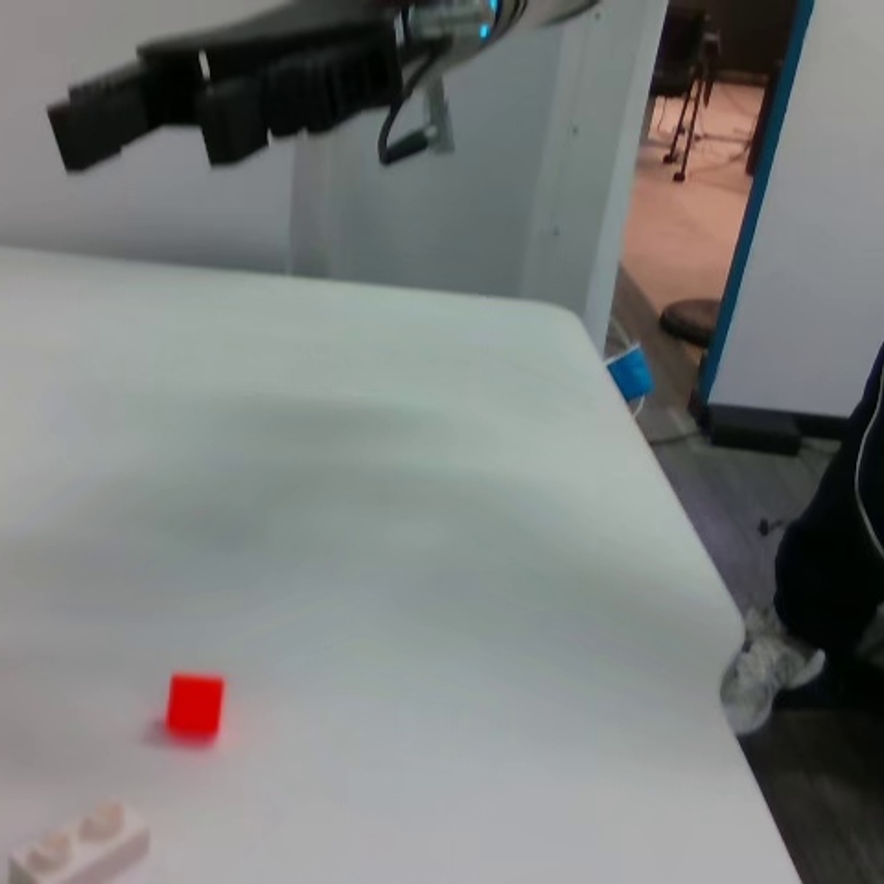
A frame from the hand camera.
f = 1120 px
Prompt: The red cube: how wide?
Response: 0.017 m.

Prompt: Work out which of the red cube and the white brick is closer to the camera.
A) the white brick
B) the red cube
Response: A

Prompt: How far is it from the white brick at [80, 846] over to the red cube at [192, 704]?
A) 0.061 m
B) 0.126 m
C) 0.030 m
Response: A

